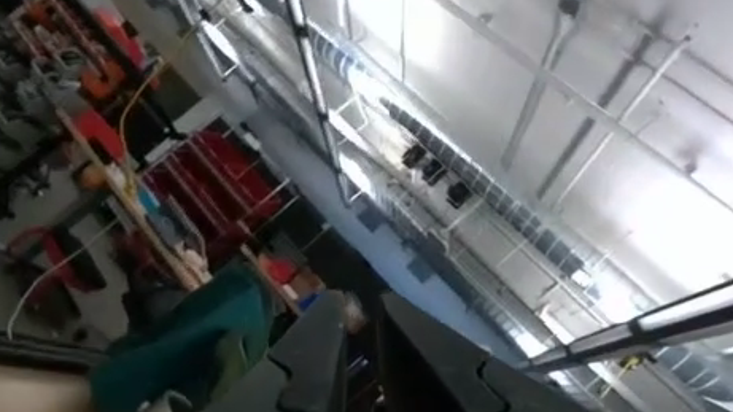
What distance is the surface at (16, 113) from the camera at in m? ~2.96 meters
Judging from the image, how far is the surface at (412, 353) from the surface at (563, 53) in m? ~3.36 meters
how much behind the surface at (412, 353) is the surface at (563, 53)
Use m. ~3.04 meters
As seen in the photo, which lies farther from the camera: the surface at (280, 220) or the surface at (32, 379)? the surface at (280, 220)
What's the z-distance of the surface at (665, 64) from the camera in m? ~2.64 meters
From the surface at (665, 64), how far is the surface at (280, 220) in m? ~4.30 meters
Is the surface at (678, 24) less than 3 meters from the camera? yep
